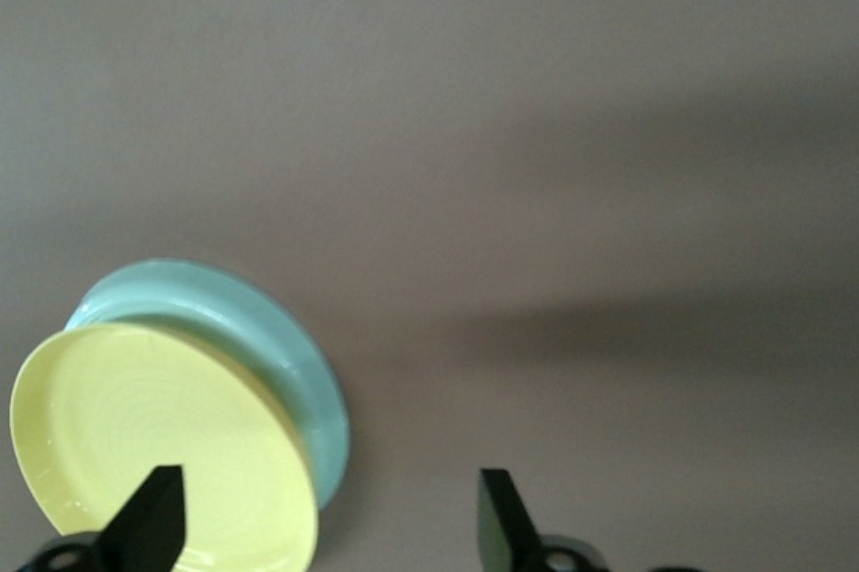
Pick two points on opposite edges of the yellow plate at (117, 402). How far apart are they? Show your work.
True span ≈ 17.5 cm
Opposite edges: (25, 361), (309, 559)
Span in pixels = sqrt((309 - 25)^2 + (559 - 361)^2) = 346 px
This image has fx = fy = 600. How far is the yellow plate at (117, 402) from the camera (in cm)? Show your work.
Depth = focal length * true span / span in pixels = 600 * 17.5 / 346 = 30.3 cm
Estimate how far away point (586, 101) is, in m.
0.235
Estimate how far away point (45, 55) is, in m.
0.295
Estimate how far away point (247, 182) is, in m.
0.288
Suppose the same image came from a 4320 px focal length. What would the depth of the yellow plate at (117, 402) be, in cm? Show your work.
Depth = focal length * true span / span in pixels = 4320 * 17.5 / 346 = 218.5 cm
